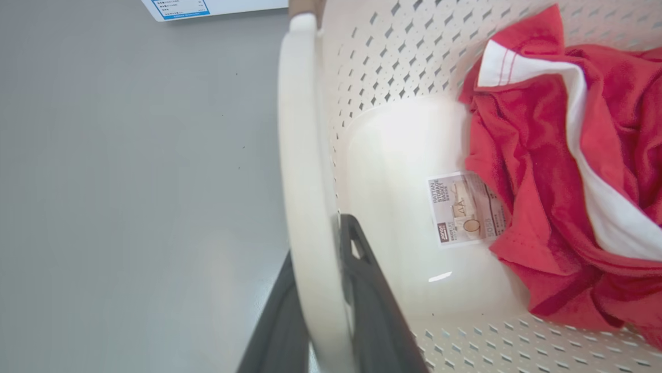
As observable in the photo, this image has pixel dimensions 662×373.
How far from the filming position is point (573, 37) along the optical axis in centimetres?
16.9

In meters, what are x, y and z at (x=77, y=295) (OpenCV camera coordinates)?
(-0.187, 0.080, 0.200)

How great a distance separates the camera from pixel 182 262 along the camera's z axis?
0.680 ft

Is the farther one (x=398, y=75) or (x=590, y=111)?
(x=398, y=75)

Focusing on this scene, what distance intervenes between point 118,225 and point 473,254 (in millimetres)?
268

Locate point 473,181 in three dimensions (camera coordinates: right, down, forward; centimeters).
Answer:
(11.2, -0.4, 21.6)

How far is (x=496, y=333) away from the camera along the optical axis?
185 millimetres

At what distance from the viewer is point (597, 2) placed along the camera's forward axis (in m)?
0.148

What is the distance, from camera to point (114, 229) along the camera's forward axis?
0.206 metres

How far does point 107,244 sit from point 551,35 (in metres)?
0.328

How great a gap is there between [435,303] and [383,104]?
15.5 cm

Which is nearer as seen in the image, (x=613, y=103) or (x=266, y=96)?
(x=613, y=103)

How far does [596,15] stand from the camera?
155mm

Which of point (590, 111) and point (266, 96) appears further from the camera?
point (266, 96)

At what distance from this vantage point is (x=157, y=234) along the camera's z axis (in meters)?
0.208

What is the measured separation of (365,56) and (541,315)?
212 mm

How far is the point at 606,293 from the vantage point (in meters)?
0.161

